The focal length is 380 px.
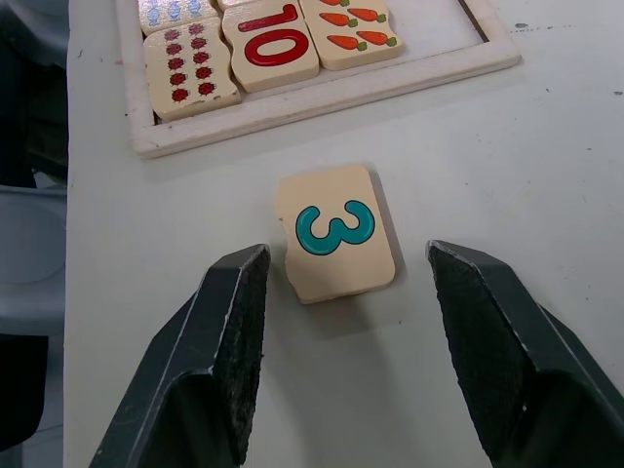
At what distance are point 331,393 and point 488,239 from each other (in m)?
0.059

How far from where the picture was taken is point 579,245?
4.02 inches

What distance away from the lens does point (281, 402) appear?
9.1 centimetres

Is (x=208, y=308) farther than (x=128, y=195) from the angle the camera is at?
No

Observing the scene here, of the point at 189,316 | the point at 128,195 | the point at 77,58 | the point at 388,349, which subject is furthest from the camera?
the point at 77,58

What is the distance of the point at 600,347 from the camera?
3.59 inches

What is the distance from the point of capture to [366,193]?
107mm

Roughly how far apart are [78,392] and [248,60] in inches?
4.26

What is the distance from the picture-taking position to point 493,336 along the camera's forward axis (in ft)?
0.228

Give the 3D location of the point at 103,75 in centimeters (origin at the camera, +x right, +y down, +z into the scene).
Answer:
(-7.3, -5.5, 13.2)

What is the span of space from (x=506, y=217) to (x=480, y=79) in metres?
0.049

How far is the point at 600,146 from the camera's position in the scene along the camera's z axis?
113 millimetres

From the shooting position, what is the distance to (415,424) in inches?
3.46

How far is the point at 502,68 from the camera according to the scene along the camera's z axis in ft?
0.407

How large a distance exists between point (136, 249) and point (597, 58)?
0.158 meters

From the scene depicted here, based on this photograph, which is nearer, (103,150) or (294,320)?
(294,320)

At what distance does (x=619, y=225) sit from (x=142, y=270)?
13.3 centimetres

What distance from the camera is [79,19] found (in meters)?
0.143

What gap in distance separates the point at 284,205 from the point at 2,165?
0.272 meters

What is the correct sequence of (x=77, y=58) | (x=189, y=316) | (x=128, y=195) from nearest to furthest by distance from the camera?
(x=189, y=316), (x=128, y=195), (x=77, y=58)

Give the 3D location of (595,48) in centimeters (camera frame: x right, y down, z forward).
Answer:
(9.5, -6.2, 12.6)

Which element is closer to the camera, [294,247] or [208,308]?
[208,308]

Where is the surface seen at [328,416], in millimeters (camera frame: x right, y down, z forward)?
(4, 44, 90)
